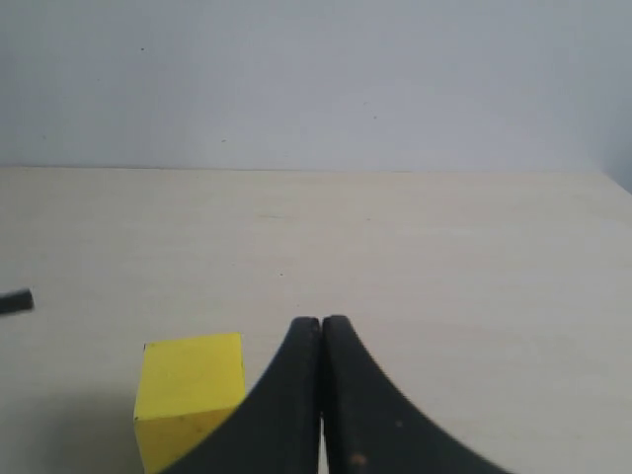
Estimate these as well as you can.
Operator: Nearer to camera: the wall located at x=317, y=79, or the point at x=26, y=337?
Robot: The point at x=26, y=337.
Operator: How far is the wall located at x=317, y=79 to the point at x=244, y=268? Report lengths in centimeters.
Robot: 28.0 cm.
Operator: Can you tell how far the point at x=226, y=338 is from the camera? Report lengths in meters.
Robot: 0.269 m.
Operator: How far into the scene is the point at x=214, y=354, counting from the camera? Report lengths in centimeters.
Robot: 25.8 cm.
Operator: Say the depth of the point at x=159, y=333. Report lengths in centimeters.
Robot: 38.0 cm.
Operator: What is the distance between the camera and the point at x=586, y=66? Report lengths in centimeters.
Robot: 62.2 cm.
